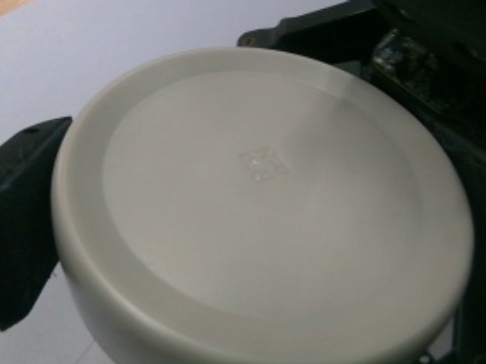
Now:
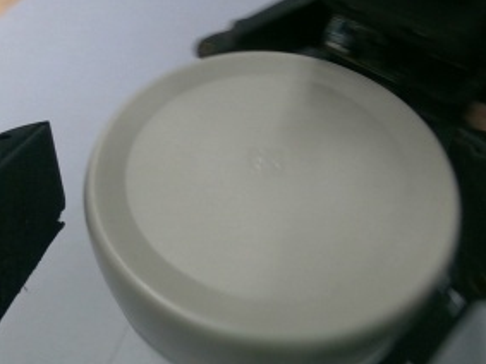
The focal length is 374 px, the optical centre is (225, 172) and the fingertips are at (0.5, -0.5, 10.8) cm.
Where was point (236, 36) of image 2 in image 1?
[278, 35]
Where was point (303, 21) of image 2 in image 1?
[355, 32]
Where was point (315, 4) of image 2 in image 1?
[371, 12]
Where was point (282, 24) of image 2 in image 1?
[331, 31]
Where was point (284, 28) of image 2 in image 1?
[333, 36]
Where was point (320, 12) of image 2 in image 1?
[377, 26]
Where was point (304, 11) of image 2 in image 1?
[358, 18]
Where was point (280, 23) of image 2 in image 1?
[329, 28]
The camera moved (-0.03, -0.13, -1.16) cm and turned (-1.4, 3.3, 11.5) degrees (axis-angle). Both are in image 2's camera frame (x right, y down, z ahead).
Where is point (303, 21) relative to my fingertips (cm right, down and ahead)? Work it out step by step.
Same point in image 1: (355, 32)
Lens distortion: small
Corrected for the turn = (355, 32) rotated by (1.4, -3.3, -11.5) degrees = (302, 3)
Shift in y = 3 - 21 = -18 px
Pixels from centre = 3 - 172 = -169 px
Depth = (focal length * move down - pixels from centre * move ahead) / shift = (374 * (-0.13) - (-169) * (-1.16)) / (-18) = (-48.62 - 196.04) / (-18) = -244.66 / (-18) = 13.6 cm
Right of the camera = (x - centre x) * depth / focal length = (303 - 225) * 13.6 / 374 = 2.8 cm
Down from the camera = (y - centre y) * depth / focal length = (21 - 172) * 13.6 / 374 = -5.5 cm
From the fingertips = (right, down, depth) - fingertips = (2.8, -5.5, 13.6) - (0.5, -0.5, 10.8) = (2.3, -5.0, 2.8) cm
Is that point where the fingertips would close? no
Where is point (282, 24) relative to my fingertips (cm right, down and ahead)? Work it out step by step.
Same point in image 1: (331, 31)
Lens distortion: small
Corrected for the turn = (331, 31) rotated by (1.4, -3.3, -11.5) degrees = (278, 6)
Shift in y = 6 - 24 = -18 px
Pixels from centre = 6 - 172 = -166 px
Depth = (focal length * move down - pixels from centre * move ahead) / shift = (374 * (-0.13) - (-166) * (-1.16)) / (-18) = (-48.62 - 192.56) / (-18) = -241.18 / (-18) = 13.4 cm
Right of the camera = (x - centre x) * depth / focal length = (282 - 225) * 13.4 / 374 = 2.0 cm
Down from the camera = (y - centre y) * depth / focal length = (24 - 172) * 13.4 / 374 = -5.3 cm
From the fingertips = (right, down, depth) - fingertips = (2.0, -5.3, 13.4) - (0.5, -0.5, 10.8) = (1.5, -4.8, 2.6) cm
Is that point where the fingertips would close? no
